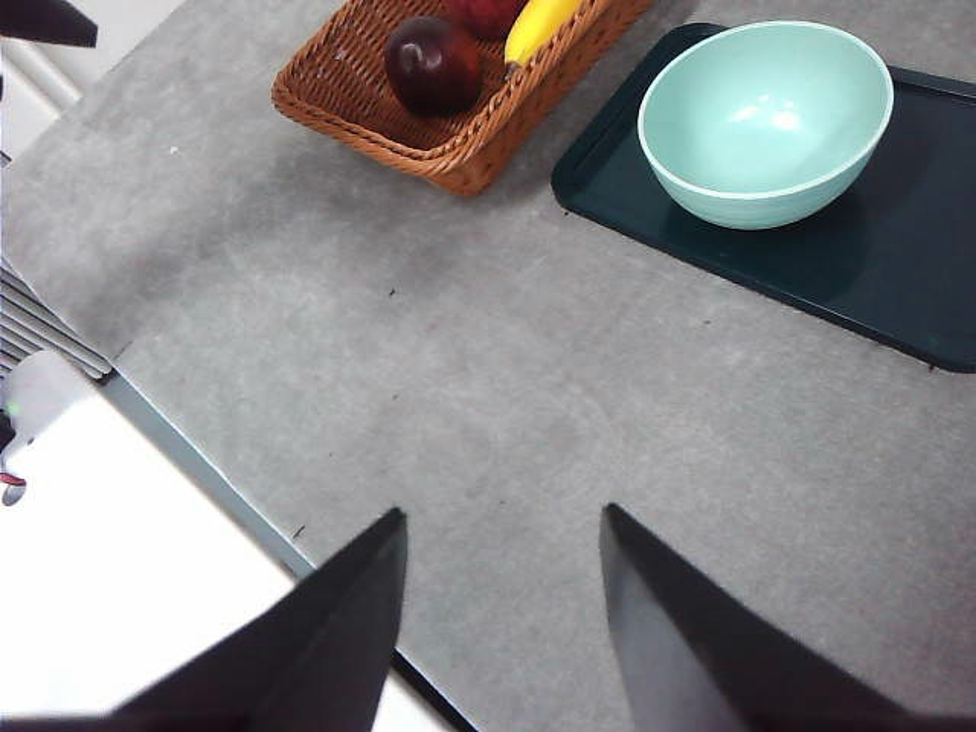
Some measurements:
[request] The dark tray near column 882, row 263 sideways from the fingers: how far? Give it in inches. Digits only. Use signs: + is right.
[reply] 7.5
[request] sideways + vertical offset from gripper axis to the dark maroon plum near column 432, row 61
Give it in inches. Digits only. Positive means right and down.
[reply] [-1.8, -3.7]
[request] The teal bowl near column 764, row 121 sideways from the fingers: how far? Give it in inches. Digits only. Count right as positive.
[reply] 6.0
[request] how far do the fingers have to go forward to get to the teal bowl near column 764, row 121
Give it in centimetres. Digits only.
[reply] 32.0
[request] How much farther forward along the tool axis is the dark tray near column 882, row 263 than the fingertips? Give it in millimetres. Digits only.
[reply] 237
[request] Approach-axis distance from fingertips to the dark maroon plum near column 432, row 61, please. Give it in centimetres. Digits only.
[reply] 39.2
